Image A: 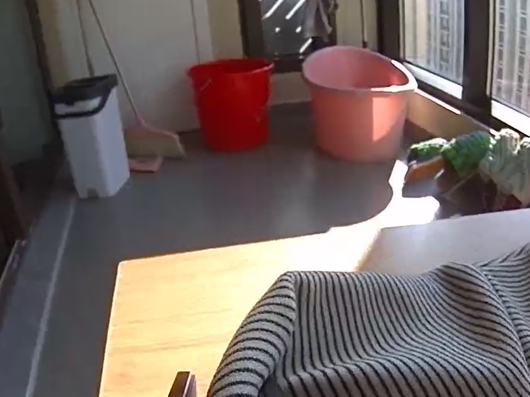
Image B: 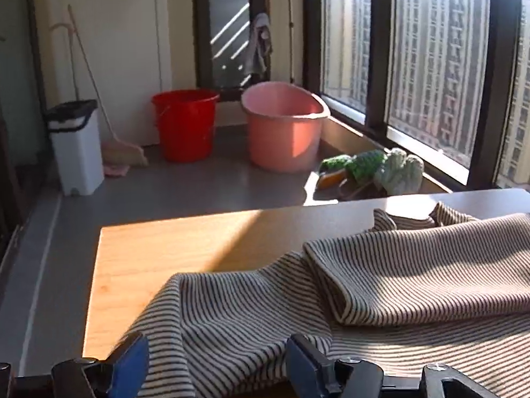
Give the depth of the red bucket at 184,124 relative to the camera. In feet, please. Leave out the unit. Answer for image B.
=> 6.1
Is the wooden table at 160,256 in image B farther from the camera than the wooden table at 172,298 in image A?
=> yes
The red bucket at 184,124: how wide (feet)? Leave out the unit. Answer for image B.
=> 1.0
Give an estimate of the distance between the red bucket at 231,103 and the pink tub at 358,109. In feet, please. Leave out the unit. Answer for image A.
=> 1.5
